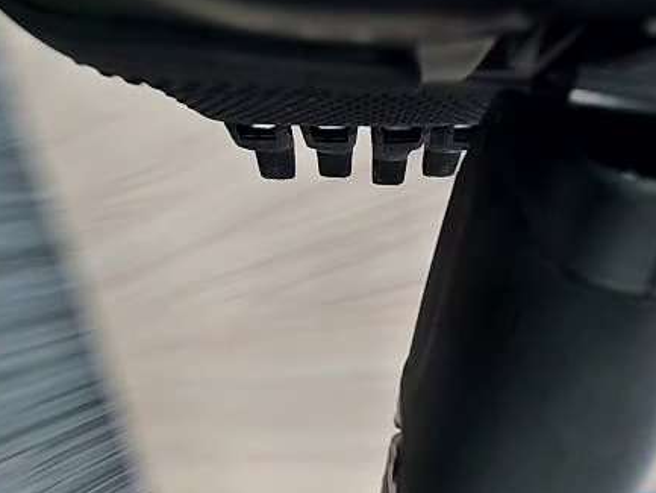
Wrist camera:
Prompt: Ranking point (377, 243) and point (235, 97) by distance from the camera, which comes out farther?
A) point (235, 97)
B) point (377, 243)
Response: B

Prompt: Distance of point (97, 471) from the lens?
A) 202 inches
B) 25 inches
C) 101 inches
D) 51 inches
Response: B

Prompt: What distance is point (59, 478) from the camera at?
A) 4 inches
B) 24 inches
C) 7 inches
D) 13 inches
Response: B

Prompt: Pick the nearer of point (290, 193) and point (477, 100).
A) point (477, 100)
B) point (290, 193)
Response: A

Prompt: What depth would a depth sensor at the camera report for point (497, 358)?
A) 2 inches
B) 1 inch
Response: A

Prompt: need distance point (377, 243) to point (59, 478)
A) 21 inches
B) 40 inches
Response: A

Prompt: How far off is point (290, 193) from point (497, 358)?
A) 14 inches
B) 37 inches
C) 23 inches
Response: A

Prompt: how far point (97, 471) from point (477, 100)
A) 14 inches
B) 29 inches
Response: B

